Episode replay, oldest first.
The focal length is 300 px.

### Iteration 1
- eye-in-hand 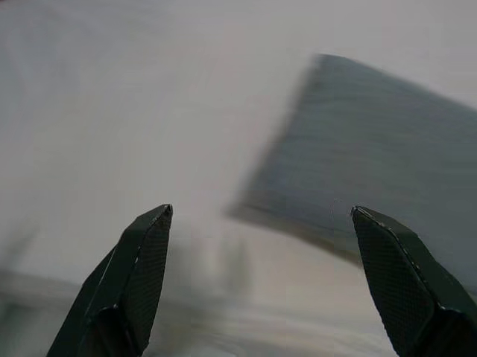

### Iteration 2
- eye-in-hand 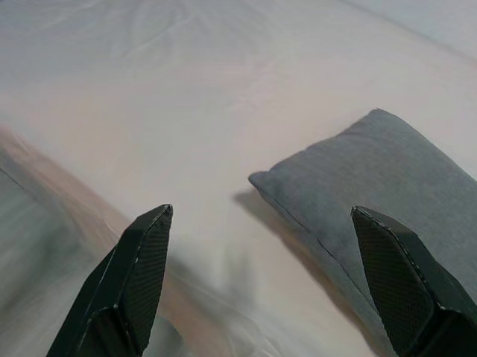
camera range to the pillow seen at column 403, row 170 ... 31 cm
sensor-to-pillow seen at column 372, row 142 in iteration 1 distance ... 28 cm
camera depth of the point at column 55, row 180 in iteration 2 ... 42 cm
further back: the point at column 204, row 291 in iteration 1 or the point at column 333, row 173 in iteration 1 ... The point at column 204, row 291 in iteration 1
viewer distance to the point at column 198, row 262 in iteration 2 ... 35 cm
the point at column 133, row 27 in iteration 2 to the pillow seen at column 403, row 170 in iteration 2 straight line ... 62 cm
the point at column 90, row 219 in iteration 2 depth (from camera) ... 40 cm
